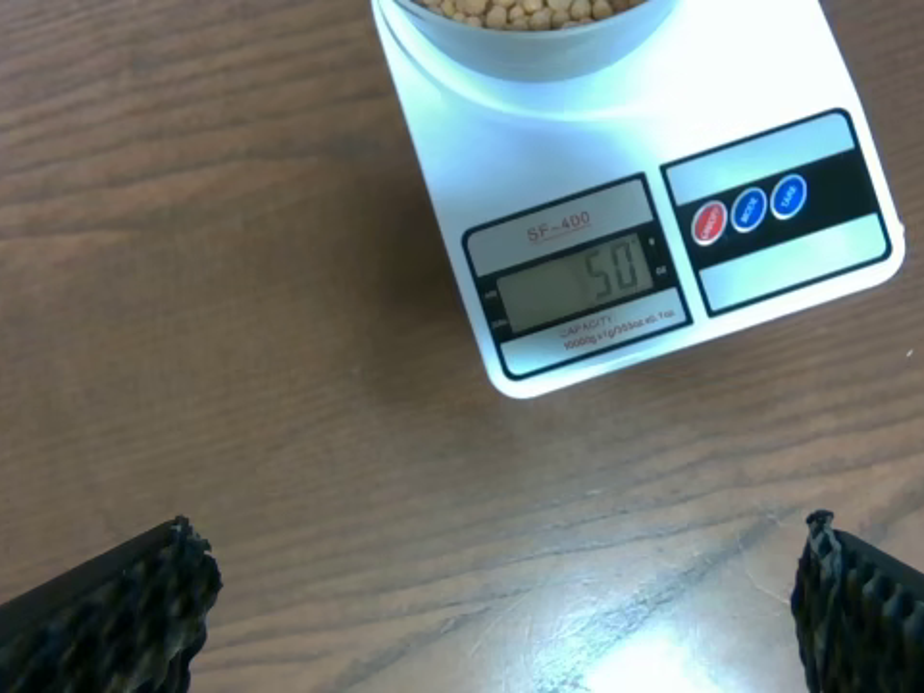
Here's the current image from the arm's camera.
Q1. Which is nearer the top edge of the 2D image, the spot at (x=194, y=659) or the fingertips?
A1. the fingertips

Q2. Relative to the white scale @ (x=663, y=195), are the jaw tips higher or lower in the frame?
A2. lower

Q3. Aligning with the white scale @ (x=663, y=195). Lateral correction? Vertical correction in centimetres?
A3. right 5.4 cm, up 2.5 cm

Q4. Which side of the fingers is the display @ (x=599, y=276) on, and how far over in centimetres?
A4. right 3.2 cm

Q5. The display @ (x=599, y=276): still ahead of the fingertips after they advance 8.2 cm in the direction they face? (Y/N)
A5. Y

